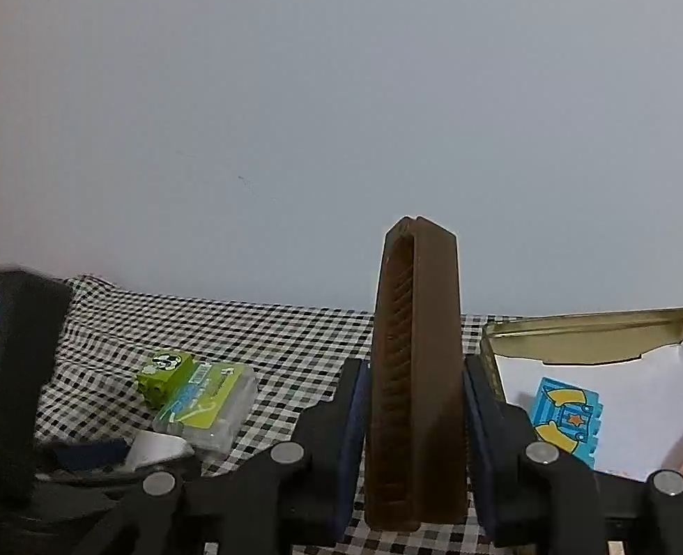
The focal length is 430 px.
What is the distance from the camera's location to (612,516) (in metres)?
0.056

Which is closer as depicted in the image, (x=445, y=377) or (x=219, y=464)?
(x=445, y=377)

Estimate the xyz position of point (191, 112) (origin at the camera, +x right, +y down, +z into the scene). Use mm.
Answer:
(-167, -173, 420)

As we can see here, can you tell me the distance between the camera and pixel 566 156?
332mm

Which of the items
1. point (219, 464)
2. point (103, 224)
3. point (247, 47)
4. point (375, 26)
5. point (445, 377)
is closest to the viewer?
point (445, 377)

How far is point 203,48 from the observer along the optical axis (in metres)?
0.387

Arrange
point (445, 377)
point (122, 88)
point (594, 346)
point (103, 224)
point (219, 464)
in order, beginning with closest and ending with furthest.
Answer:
point (445, 377) < point (219, 464) < point (594, 346) < point (122, 88) < point (103, 224)

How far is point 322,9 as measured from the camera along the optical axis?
0.340 metres

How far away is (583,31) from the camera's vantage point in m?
0.281

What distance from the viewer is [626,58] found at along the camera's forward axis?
0.911 ft

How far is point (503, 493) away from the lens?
6.8 cm

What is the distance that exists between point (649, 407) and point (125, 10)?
0.647m

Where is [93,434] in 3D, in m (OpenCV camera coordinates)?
(-0.190, 0.117, 0.268)

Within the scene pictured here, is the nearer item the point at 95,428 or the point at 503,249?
the point at 95,428

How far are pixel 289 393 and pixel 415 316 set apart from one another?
219mm

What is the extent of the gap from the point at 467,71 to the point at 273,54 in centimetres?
18.5

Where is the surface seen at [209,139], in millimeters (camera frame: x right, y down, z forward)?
(-144, -143, 427)

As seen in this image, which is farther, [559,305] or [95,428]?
[559,305]

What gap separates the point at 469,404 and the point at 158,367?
26.4cm

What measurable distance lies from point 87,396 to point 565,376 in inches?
15.17

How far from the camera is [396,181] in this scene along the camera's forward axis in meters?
0.388

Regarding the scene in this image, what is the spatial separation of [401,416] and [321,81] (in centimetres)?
34.4

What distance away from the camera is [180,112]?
0.424m
